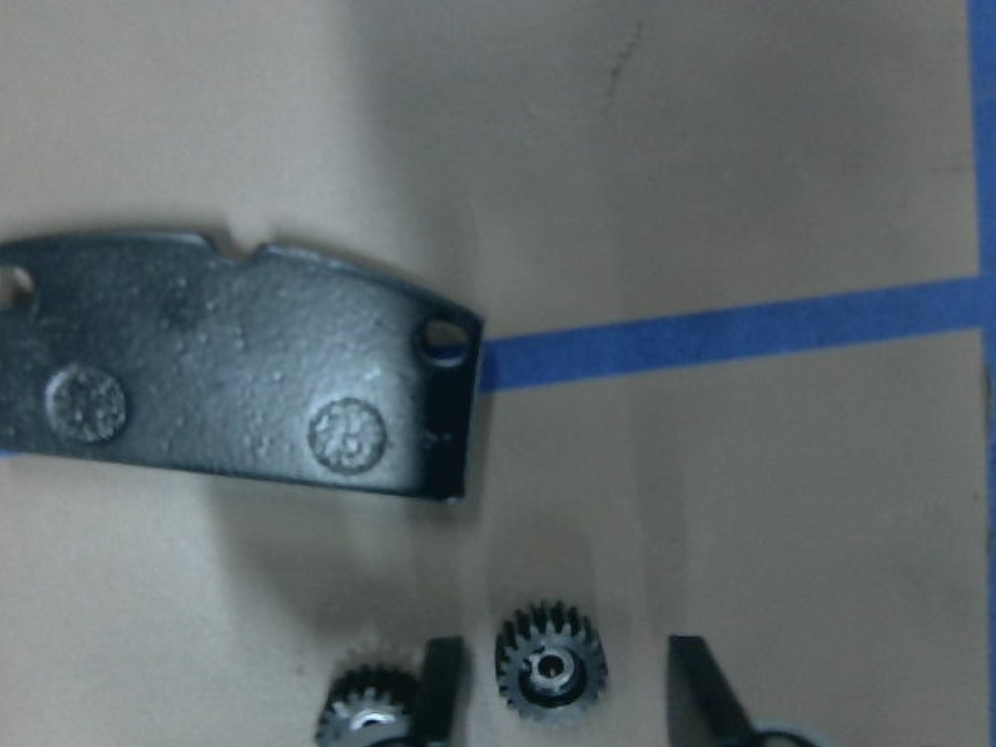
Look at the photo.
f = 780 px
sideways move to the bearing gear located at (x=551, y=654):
left by 0.3cm
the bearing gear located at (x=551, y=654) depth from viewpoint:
15.3cm
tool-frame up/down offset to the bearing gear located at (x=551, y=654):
up by 0.9cm
